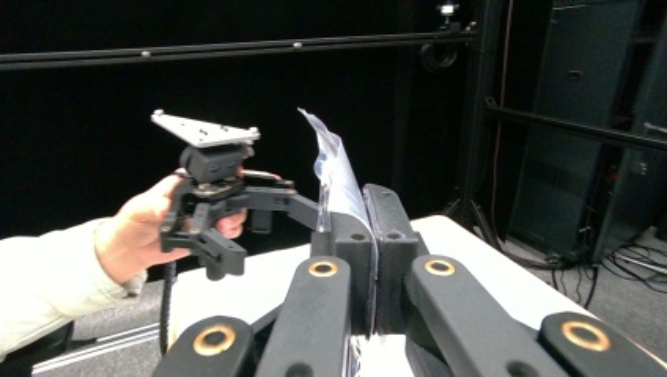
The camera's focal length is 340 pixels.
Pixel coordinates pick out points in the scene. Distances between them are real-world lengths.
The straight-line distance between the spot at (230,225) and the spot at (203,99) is 932 millimeters.
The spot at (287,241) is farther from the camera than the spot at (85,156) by 422 millimeters.
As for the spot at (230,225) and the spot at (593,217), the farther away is the spot at (593,217).
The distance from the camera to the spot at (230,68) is 1132 millimeters.
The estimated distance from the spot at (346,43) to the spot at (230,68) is 400 millimeters.
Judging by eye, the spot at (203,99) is 1138 millimeters from the camera.
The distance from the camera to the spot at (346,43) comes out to 1160 millimeters.
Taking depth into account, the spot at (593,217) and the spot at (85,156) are 1965 millimeters apart.
